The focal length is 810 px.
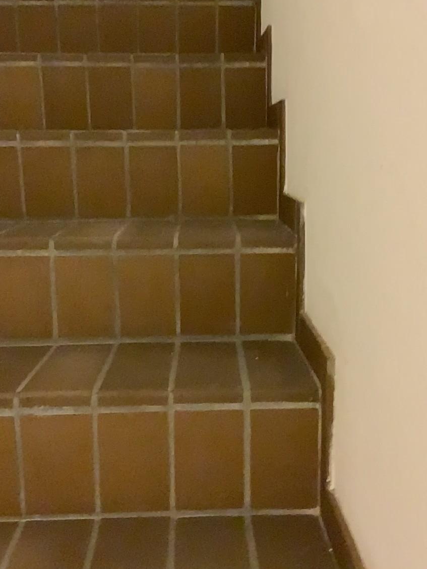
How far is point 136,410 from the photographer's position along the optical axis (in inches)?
44.7

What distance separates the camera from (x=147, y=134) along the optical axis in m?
1.66

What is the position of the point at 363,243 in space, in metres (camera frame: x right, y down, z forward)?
(0.17, -0.05, 0.91)

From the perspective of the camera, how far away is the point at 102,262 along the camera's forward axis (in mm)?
1381

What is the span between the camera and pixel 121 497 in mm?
1173

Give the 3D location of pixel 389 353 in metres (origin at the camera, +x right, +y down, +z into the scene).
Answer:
(0.17, 0.07, 0.80)

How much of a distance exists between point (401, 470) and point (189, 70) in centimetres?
140

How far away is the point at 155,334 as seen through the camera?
1.41 meters

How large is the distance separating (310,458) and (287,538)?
0.11 meters

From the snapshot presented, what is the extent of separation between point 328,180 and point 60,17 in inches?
51.0

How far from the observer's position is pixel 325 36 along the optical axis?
113 centimetres

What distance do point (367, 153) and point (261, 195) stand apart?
0.78 m

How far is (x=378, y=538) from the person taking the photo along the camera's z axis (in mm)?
858

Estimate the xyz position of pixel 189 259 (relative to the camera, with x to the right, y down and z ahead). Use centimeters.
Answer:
(-4, -4, 139)

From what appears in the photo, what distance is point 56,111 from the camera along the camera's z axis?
1849mm

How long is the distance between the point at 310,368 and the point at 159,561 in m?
0.34

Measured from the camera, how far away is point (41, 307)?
4.59 ft
